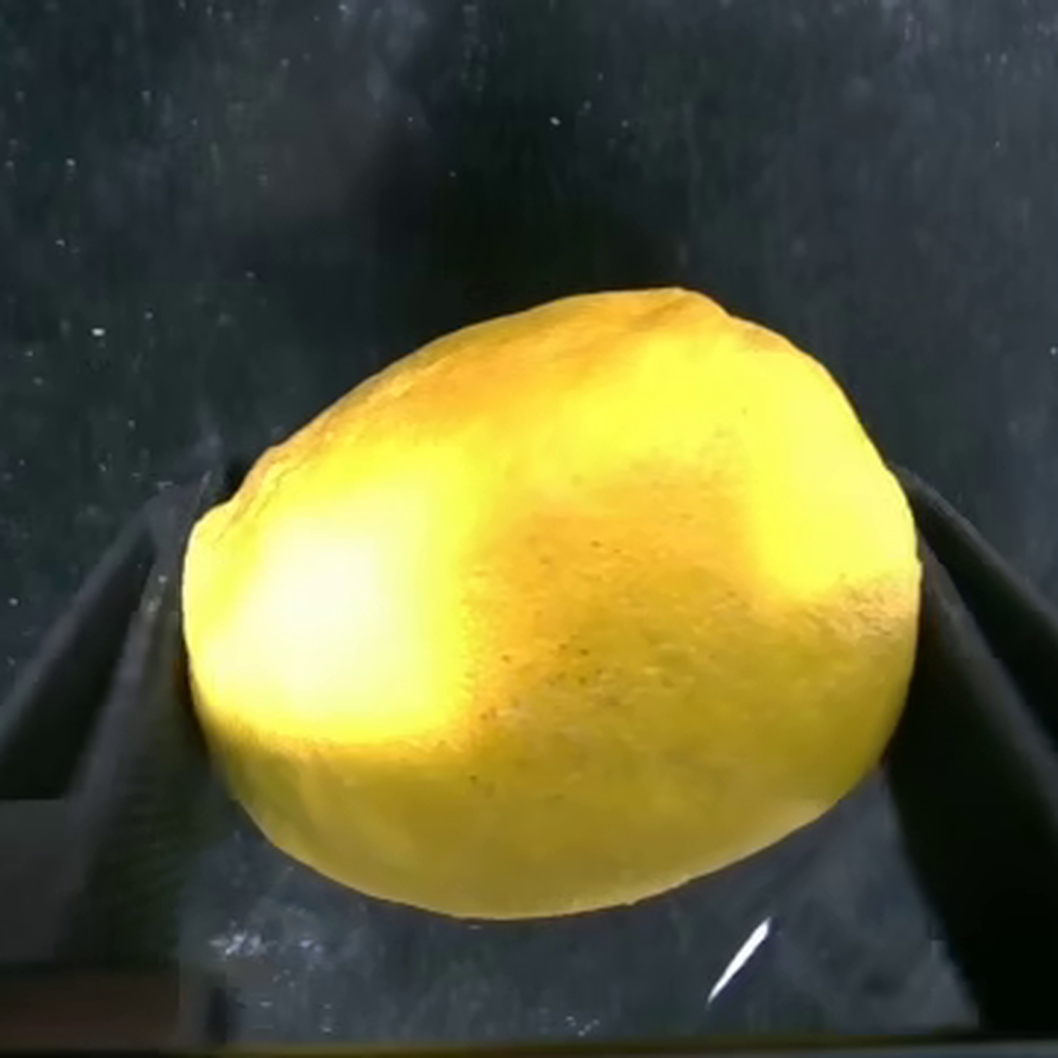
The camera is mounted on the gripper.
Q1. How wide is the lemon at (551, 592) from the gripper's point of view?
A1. I'd say 2.6 inches.

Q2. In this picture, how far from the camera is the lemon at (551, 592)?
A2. It's 2.9 inches away.

